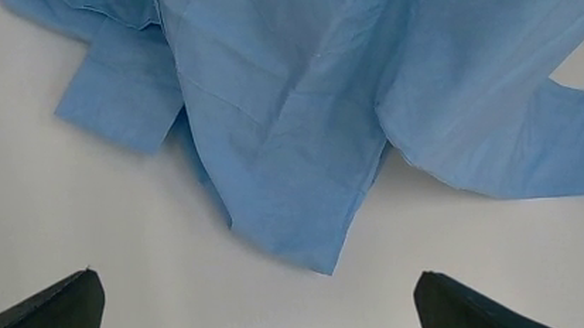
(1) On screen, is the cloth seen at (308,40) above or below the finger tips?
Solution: above
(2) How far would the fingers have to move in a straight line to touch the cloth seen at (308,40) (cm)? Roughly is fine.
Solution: 23
